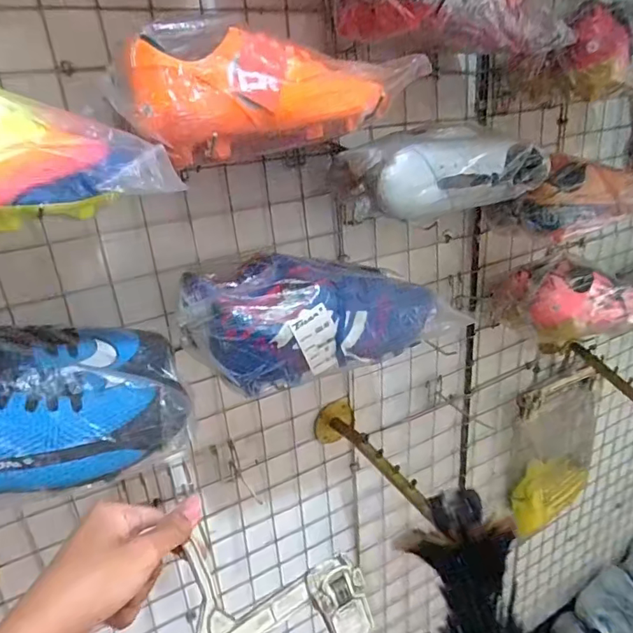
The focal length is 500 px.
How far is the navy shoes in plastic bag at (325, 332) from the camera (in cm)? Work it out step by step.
Edges: (176, 315), (472, 321)
Actual span ≈ 30.4 cm
Span in the image = √((472 − 176)² + (321 − 315)²) = 296 px
Depth = focal length × actual span ÷ span in the image = 500 × 30.4 ÷ 296 = 51.4 cm
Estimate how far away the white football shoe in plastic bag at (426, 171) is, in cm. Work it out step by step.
Edges: (337, 194), (549, 153)
Actual span ≈ 24.9 cm
Span in the image = √((549 − 337)² + (194 − 153)²) = 216 px
Depth = focal length × actual span ÷ span in the image = 500 × 24.9 ÷ 216 = 57.6 cm
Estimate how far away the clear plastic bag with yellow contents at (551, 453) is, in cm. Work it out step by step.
Edges: (559, 374), (536, 533)
Actual span ≈ 33.7 cm
Span in the image = √((559 − 536)² + (533 − 374)²) = 161 px
Depth = focal length × actual span ÷ span in the image = 500 × 33.7 ÷ 161 = 104.7 cm
